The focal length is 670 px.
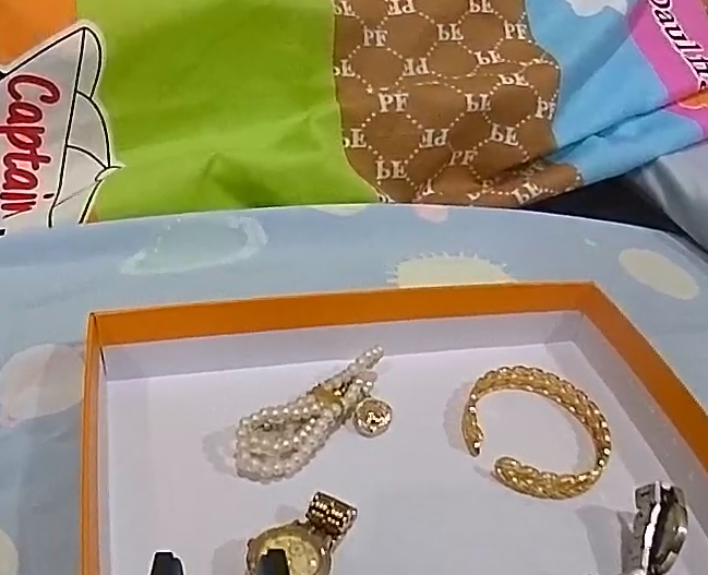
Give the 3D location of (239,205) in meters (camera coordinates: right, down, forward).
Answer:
(-0.058, -0.043, 0.344)

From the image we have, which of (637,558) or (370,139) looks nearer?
(637,558)

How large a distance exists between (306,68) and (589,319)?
21.4cm

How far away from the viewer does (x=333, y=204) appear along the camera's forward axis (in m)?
0.35

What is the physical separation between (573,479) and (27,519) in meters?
0.18

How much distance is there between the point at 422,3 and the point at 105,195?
23.7 cm

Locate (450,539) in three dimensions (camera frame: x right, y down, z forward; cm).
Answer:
(3.2, 7.6, 19.7)

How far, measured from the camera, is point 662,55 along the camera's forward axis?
487mm

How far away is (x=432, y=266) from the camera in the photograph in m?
0.33

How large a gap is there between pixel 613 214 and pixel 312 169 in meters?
0.23

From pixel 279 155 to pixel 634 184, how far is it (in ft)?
0.82

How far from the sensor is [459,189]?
0.41 meters

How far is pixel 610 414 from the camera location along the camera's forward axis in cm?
25.5

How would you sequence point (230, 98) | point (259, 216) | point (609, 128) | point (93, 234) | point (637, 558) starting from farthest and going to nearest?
point (609, 128)
point (230, 98)
point (259, 216)
point (93, 234)
point (637, 558)

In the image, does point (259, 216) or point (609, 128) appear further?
point (609, 128)

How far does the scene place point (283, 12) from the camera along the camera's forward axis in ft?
1.20

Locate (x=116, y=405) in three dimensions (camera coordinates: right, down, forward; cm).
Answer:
(-8.3, 4.1, 22.2)

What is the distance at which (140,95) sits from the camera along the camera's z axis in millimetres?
346

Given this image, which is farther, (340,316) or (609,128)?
(609,128)

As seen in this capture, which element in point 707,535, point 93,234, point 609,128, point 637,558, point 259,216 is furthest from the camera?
point 609,128

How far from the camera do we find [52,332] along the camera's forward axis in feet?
0.83

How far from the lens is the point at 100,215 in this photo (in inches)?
12.50

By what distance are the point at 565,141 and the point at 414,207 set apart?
126mm
